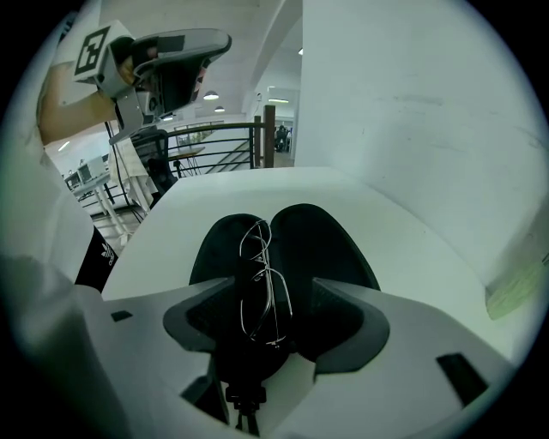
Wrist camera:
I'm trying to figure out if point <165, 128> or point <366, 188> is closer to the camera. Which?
Between point <165, 128> and point <366, 188>, the one closer to the camera is point <366, 188>.

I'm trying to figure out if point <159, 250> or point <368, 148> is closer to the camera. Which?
Between point <159, 250> and point <368, 148>, the one closer to the camera is point <159, 250>.

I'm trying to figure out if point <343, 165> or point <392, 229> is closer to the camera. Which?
Between point <343, 165> and point <392, 229>, the one closer to the camera is point <392, 229>.

